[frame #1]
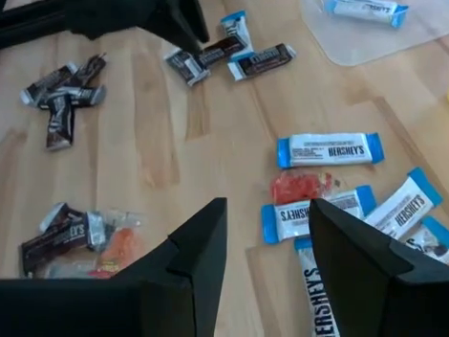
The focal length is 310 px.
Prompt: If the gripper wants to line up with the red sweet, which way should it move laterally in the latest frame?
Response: Right.

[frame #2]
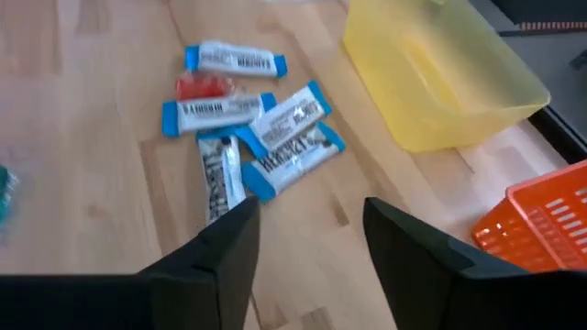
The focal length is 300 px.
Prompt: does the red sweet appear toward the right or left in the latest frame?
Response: Left.

